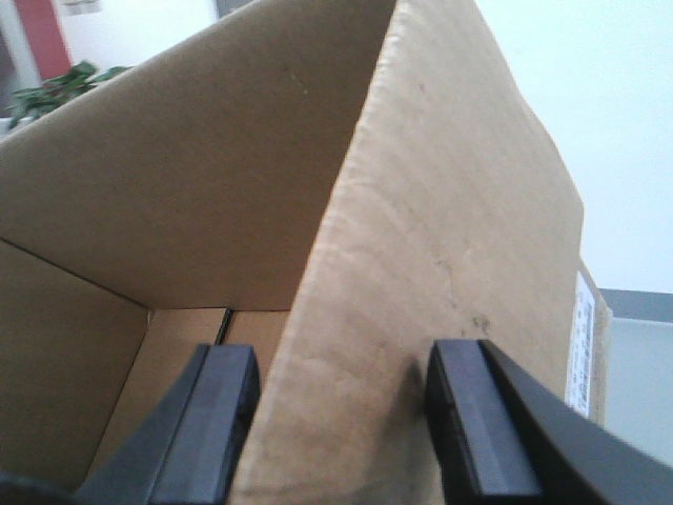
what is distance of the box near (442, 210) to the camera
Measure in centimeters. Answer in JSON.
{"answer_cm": 12.1}
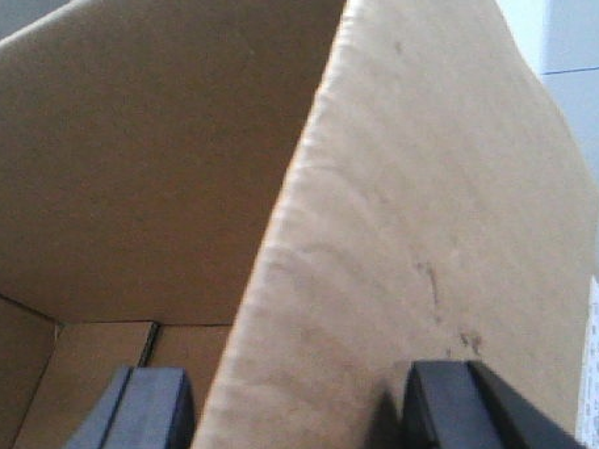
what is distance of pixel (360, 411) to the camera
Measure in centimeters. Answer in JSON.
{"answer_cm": 10.5}
